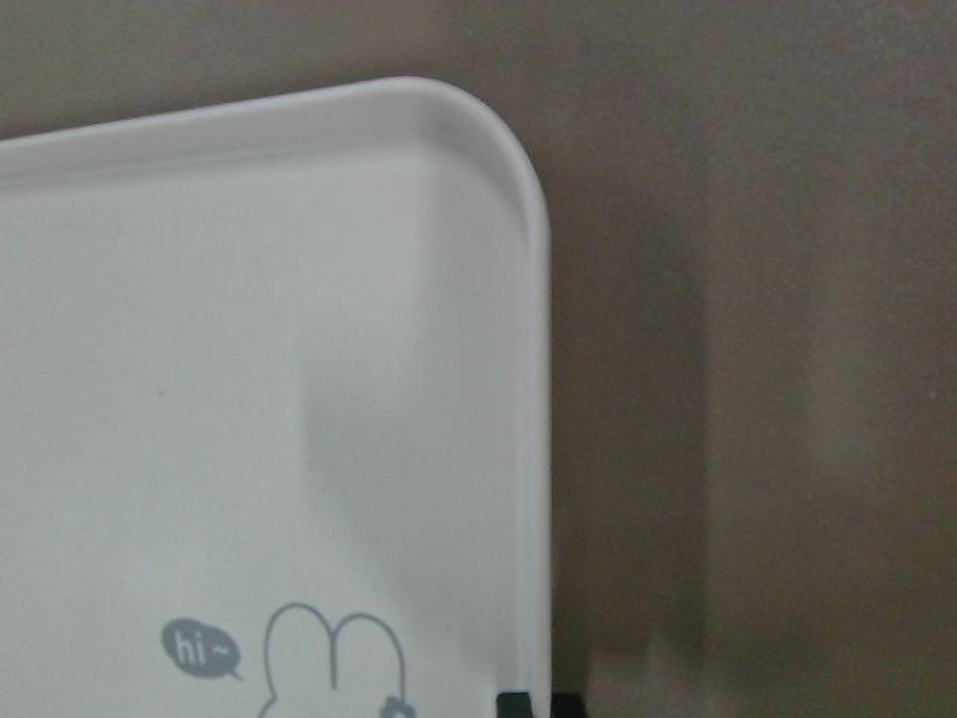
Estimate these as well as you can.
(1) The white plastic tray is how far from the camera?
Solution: ~18.4 centimeters
